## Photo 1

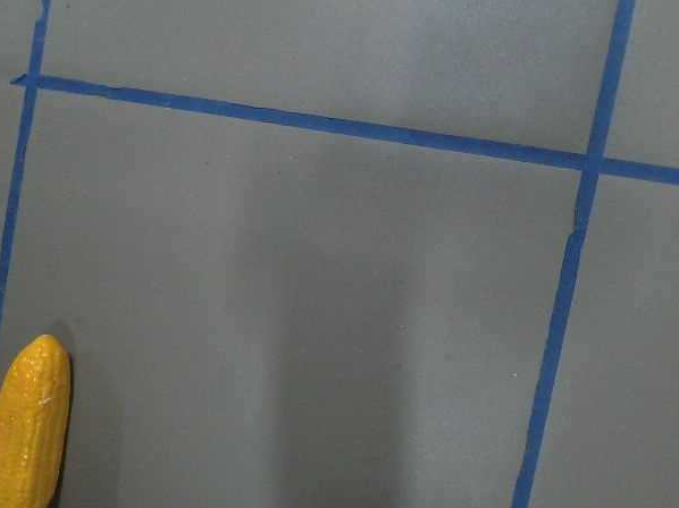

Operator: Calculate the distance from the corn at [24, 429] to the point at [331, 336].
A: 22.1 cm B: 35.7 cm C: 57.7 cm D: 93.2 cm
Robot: A: 22.1 cm
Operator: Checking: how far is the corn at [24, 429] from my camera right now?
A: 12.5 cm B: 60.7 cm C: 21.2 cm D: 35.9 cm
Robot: D: 35.9 cm
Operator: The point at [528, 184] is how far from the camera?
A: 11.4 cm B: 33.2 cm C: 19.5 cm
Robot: B: 33.2 cm
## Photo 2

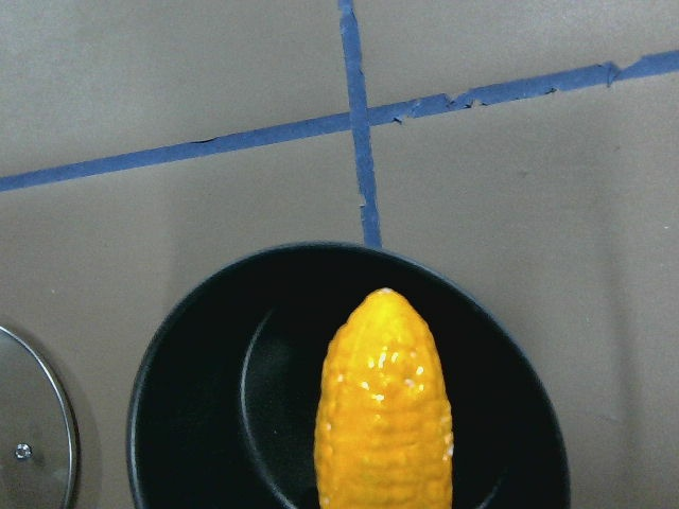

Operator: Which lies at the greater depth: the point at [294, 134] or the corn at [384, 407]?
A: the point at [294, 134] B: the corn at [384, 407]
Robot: A: the point at [294, 134]
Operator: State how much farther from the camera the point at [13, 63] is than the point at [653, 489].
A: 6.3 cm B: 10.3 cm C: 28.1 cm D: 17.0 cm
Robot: B: 10.3 cm
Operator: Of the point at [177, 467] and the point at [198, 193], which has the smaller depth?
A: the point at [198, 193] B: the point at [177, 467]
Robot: B: the point at [177, 467]
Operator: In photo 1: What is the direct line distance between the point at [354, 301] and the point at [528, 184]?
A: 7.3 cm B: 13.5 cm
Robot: B: 13.5 cm
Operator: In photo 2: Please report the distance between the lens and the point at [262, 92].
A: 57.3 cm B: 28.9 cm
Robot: B: 28.9 cm
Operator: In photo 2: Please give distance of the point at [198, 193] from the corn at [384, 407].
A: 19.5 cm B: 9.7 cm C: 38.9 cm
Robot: A: 19.5 cm
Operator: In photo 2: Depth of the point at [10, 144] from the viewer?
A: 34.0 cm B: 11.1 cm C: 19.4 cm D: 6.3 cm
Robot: A: 34.0 cm
